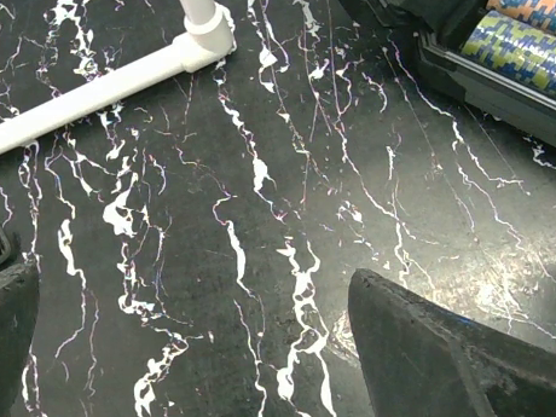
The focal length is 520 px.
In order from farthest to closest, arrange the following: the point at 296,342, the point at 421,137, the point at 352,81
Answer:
the point at 352,81
the point at 421,137
the point at 296,342

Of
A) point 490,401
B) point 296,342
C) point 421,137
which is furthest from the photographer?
point 421,137

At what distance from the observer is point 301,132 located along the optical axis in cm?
43.0

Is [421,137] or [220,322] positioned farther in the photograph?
[421,137]

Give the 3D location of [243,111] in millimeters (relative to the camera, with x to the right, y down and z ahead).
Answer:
(-30, -82, 447)

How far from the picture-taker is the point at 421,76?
0.42 m

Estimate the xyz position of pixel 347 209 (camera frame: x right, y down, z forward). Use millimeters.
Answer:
(50, 1, 401)

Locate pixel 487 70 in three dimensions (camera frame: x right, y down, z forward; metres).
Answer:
(0.137, -0.091, 0.370)

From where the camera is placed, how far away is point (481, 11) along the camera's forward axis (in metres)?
0.40

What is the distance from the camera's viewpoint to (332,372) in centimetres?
36.3

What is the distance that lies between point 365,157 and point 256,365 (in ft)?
0.58

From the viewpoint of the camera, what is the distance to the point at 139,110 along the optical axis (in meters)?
0.47

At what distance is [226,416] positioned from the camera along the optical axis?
14.27 inches

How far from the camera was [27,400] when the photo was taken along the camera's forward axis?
38.9cm

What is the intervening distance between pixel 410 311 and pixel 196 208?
0.33 m

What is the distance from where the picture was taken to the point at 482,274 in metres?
0.37

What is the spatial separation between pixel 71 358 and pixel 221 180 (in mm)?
187

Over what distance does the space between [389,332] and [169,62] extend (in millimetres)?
383

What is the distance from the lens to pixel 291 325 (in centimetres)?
37.8

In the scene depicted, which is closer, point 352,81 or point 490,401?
point 490,401

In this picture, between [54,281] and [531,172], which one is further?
[54,281]

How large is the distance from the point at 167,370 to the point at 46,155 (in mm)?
236

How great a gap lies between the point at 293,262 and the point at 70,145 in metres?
0.24
